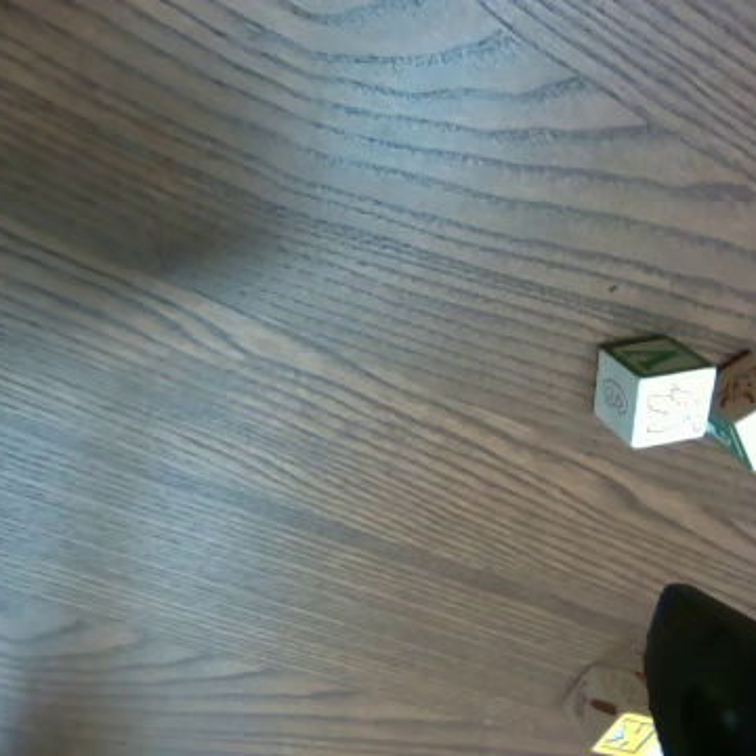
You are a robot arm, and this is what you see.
From where the picture was taken, the block near (x=658, y=379) is about 24.5 centimeters away.
Measured left/right from the fingertips, the block near (x=658, y=379) sits 13.7 centimeters right.
